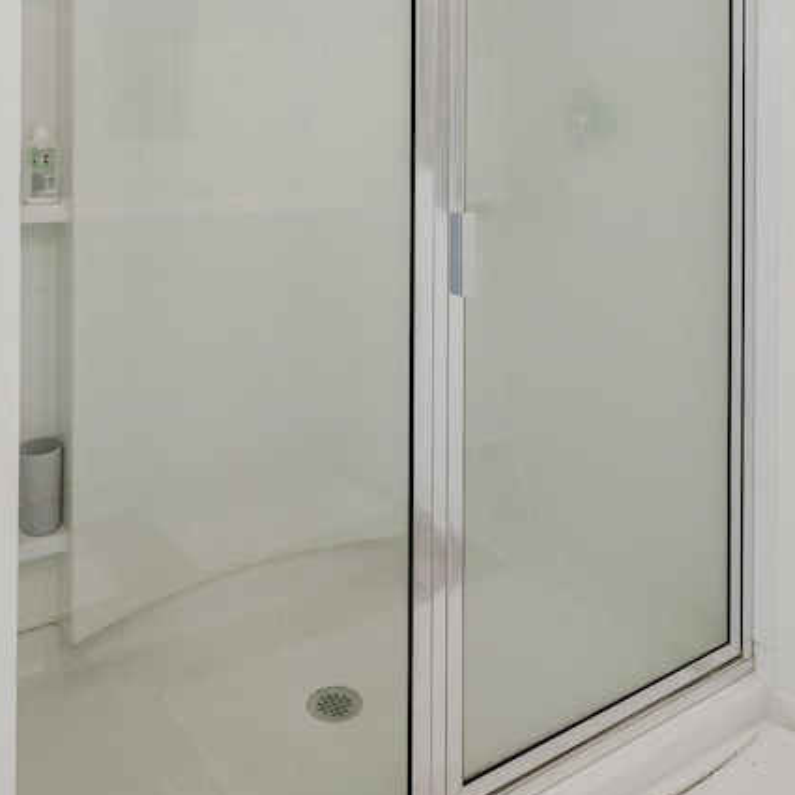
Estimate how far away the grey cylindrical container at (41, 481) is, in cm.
111.7
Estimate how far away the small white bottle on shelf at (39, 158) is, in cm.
109.3
